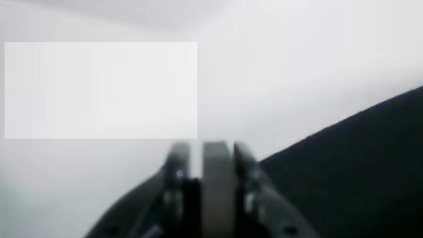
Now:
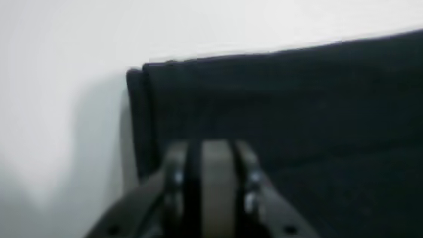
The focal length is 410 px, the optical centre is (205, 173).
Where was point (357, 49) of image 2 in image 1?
out of view
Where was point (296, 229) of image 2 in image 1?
on the gripper
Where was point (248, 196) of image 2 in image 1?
on the gripper
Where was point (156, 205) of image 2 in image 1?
on the gripper
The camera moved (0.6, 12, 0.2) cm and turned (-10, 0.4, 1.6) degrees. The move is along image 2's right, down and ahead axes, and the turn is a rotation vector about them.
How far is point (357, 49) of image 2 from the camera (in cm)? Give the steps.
Same point in image 1: out of view, so can't triangulate
Estimated depth ~ 19.8 cm
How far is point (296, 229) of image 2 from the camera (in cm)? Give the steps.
Same point in image 1: it moves with the camera, so can't triangulate
Estimated depth ~ 8.8 cm
